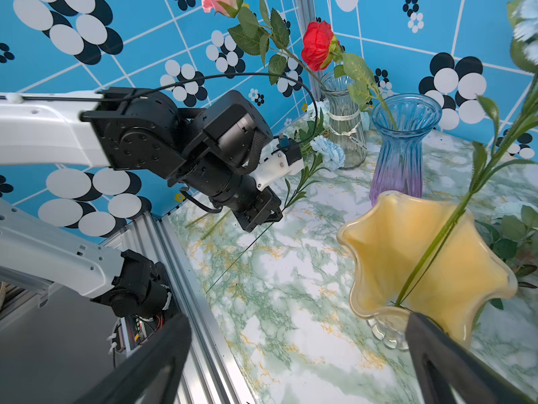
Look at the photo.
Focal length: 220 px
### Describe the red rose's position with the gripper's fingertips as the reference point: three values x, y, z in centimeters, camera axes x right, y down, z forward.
(4.6, -31.2, 30.6)

